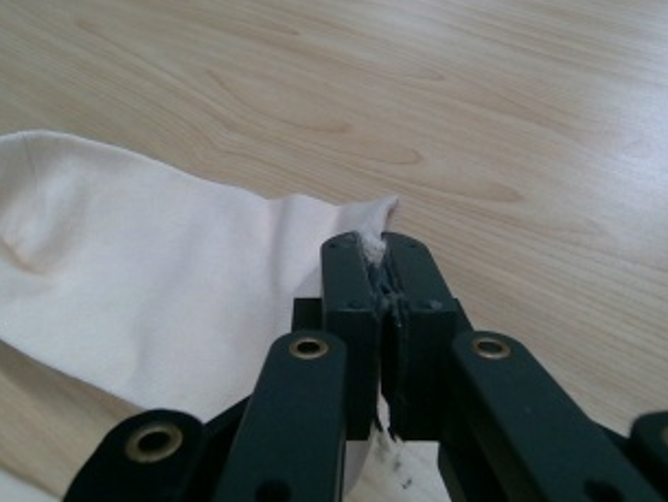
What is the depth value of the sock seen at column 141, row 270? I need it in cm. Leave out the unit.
16.2
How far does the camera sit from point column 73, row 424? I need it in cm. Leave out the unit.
16.7
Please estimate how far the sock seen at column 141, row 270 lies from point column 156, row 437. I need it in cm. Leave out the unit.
11.4
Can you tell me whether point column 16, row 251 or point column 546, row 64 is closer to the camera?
point column 16, row 251
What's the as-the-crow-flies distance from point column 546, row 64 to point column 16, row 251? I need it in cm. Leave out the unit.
27.4
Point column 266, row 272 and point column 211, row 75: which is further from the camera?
point column 211, row 75
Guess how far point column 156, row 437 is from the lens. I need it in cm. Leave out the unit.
5.8
